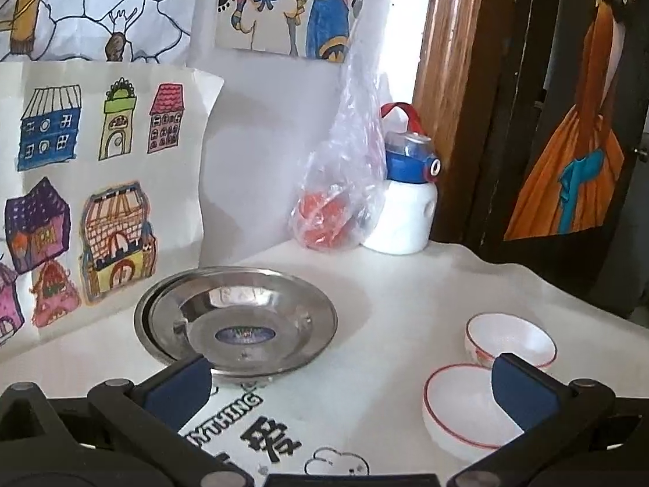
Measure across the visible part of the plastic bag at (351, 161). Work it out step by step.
Real size ~ 20.9 cm
Endpoints: (325, 249), (374, 85)
Size in the image = sqrt((374 - 325)**2 + (249 - 85)**2) = 171 px
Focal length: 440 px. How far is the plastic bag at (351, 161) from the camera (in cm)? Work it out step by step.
Depth = focal length * real size / size in the image = 440 * 20.9 / 171 = 53.8 cm
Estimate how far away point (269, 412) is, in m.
0.293
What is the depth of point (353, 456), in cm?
26.8
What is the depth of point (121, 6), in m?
0.263
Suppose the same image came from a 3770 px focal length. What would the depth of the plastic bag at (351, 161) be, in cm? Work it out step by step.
Depth = focal length * real size / size in the image = 3770 * 20.9 / 171 = 460.8 cm
